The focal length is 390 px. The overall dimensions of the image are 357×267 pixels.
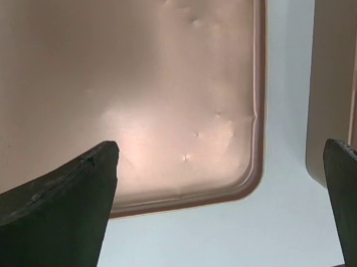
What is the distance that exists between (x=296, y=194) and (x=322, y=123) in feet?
0.214

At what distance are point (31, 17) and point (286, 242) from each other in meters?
0.243

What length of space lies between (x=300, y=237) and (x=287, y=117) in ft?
0.336

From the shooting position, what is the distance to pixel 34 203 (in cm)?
9.3

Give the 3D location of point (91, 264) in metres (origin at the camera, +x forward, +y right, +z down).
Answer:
(0.127, -0.026, 0.040)

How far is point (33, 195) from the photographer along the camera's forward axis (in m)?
0.099

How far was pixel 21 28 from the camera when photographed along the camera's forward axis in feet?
0.760

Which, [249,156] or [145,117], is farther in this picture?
[249,156]

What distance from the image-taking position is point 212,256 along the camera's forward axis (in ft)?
0.991

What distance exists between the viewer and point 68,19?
0.769ft

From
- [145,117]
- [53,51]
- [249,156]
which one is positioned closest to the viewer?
[53,51]

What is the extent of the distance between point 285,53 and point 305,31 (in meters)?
0.021

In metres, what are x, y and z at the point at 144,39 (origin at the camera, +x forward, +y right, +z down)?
(0.245, -0.021, -0.059)

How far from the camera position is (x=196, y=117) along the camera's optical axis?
26.6 cm

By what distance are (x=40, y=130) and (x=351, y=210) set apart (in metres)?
0.194

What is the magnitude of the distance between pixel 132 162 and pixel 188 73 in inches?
2.75

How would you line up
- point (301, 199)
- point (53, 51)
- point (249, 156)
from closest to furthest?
point (53, 51)
point (249, 156)
point (301, 199)

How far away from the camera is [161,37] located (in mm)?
246

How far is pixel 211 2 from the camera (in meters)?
0.245

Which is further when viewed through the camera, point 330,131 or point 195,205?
point 195,205

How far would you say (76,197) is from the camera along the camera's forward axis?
0.113 metres

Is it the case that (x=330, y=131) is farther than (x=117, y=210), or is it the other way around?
(x=117, y=210)

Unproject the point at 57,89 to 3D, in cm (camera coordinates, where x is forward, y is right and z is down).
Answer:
(24.5, -7.2, -2.7)
